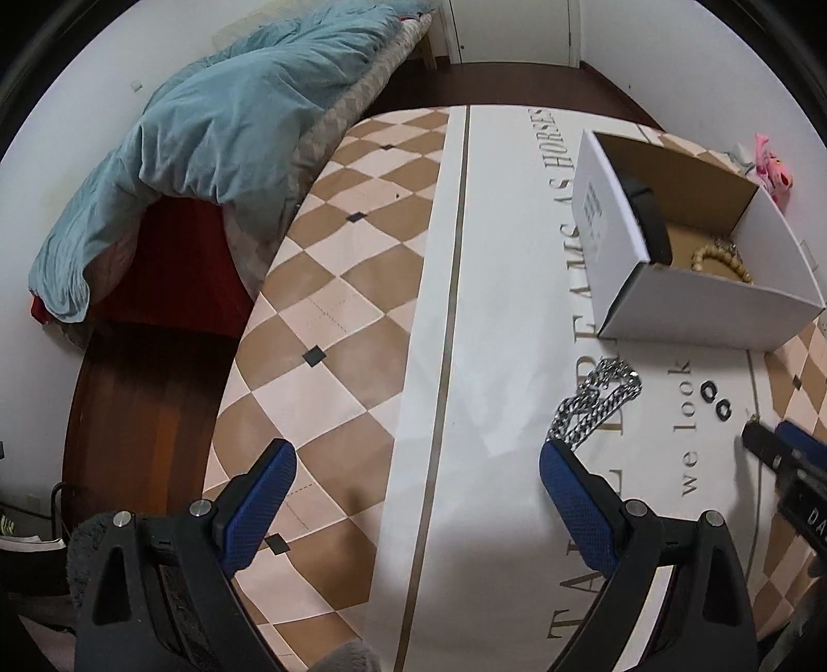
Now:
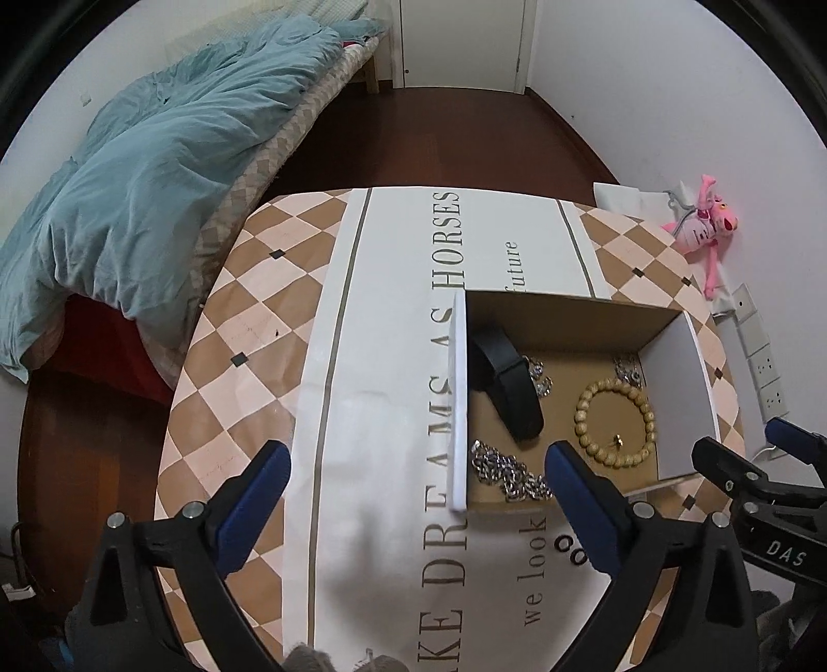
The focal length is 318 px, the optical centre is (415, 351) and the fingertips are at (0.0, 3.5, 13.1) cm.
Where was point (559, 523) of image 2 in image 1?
[702, 367]
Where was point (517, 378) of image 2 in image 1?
[646, 204]
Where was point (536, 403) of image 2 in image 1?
[666, 230]
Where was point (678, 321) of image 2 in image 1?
[759, 194]
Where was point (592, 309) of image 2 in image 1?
[691, 168]
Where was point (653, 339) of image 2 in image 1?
[741, 218]
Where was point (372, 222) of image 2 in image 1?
[478, 125]
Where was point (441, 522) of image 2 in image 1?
[592, 354]
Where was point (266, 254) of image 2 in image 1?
[375, 147]
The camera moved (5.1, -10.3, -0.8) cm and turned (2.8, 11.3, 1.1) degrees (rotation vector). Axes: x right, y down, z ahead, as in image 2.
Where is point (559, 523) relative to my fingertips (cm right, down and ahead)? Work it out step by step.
Match in image 1: (702, 367)
Lens distortion: too large to triangulate
Estimated depth ≈ 18.0 cm
Right of the camera ≈ 10.0 cm
Down from the camera ≈ 11.9 cm
From the fingertips = (right, down, depth) - fingertips = (10.0, 11.9, 18.0) - (0.0, 3.5, 13.1) = (10.0, 8.4, 4.9) cm
If I closed now, would that point be between the fingertips? no
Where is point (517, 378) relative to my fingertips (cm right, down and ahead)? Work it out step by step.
Match in image 1: (646, 204)
Lens distortion: too large to triangulate
Estimated depth ≈ 17.8 cm
Right of the camera ≈ 5.9 cm
Down from the camera ≈ 1.6 cm
From the fingertips = (right, down, depth) - fingertips = (5.9, 1.6, 17.8) - (0.0, 3.5, 13.1) = (5.9, -1.9, 4.7) cm
If I closed now, would that point be between the fingertips? no
